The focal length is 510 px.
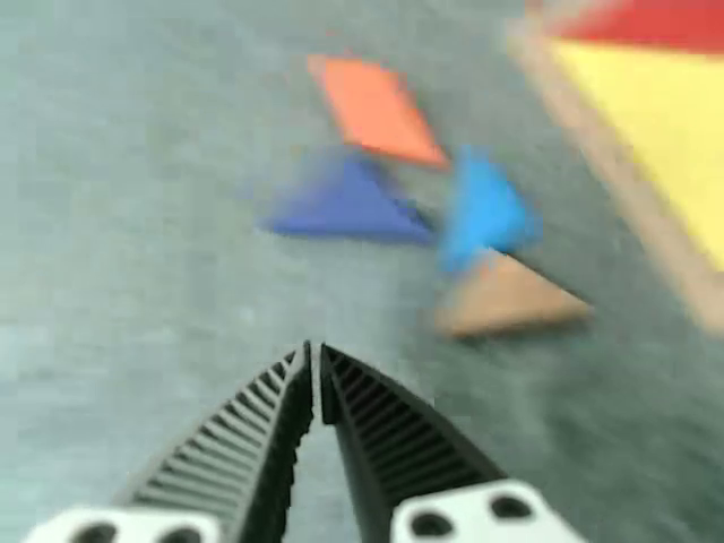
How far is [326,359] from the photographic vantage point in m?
0.120

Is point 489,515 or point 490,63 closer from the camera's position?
point 489,515

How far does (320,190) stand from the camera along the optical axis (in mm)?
182

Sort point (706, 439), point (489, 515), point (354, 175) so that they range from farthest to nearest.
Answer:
point (354, 175)
point (706, 439)
point (489, 515)

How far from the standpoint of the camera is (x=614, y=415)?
0.466 ft

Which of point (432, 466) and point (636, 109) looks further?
point (636, 109)

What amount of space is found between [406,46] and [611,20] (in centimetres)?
7.0

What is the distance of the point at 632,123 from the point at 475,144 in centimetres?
4.7

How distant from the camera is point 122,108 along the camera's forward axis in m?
0.219

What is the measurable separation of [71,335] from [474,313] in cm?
14.6

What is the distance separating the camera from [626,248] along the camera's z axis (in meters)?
0.151

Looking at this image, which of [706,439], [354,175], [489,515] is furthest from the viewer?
[354,175]

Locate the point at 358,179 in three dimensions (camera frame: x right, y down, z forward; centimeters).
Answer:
(0.3, -3.0, 17.9)

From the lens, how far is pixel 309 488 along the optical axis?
6.11 inches

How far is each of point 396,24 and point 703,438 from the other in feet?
0.562

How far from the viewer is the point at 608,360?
0.146 m

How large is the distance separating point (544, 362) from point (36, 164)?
0.703 ft

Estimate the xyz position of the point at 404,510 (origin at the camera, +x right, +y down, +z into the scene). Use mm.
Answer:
(8, 34, 71)

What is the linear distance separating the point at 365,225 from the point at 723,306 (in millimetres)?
105

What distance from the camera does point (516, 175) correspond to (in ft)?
0.546

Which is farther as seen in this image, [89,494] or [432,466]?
[89,494]

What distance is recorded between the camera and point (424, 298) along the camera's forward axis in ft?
0.535

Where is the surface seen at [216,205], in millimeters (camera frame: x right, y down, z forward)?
(-50, -23, 193)
